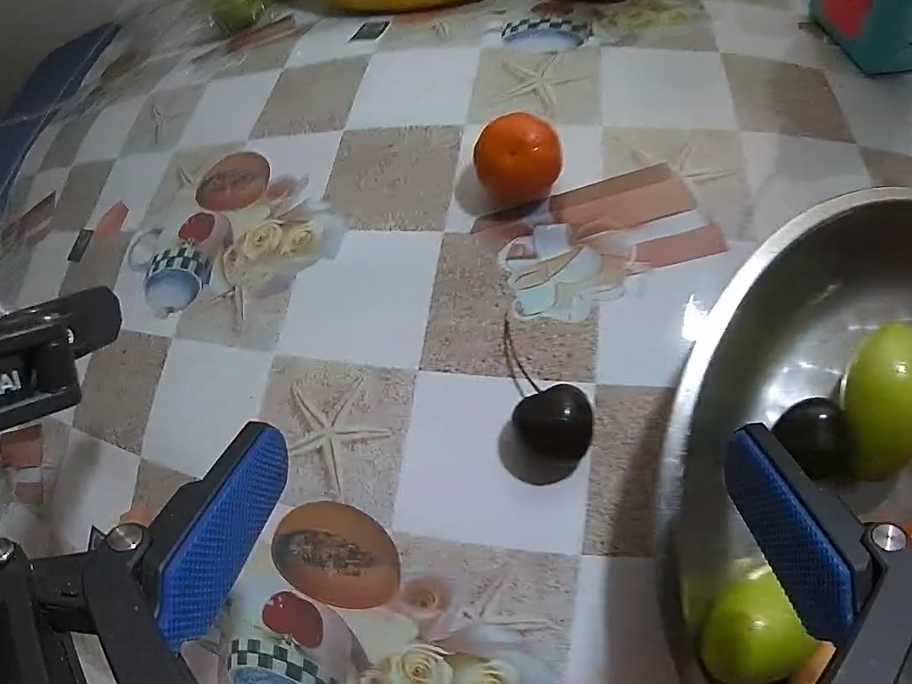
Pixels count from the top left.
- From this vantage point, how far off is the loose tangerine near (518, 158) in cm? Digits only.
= 20.0
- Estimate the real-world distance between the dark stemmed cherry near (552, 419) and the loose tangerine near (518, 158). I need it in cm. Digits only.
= 10.1
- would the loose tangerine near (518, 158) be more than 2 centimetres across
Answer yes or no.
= yes
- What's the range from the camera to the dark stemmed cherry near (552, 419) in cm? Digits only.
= 16.1
